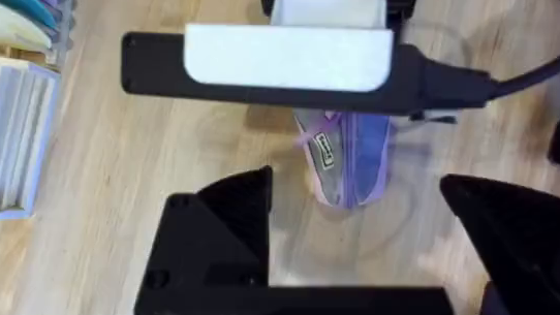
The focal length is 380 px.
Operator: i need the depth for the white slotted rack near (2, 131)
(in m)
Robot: approximately 0.436 meters
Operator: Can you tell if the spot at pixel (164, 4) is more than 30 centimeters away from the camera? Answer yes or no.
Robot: yes
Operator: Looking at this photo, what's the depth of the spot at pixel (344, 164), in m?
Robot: approximately 0.343 meters
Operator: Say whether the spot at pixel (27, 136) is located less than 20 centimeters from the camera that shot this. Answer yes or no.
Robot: no
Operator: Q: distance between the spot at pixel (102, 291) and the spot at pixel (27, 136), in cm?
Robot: approximately 21.0 centimeters
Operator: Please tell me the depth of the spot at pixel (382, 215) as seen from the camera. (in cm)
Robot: approximately 40.5 centimeters
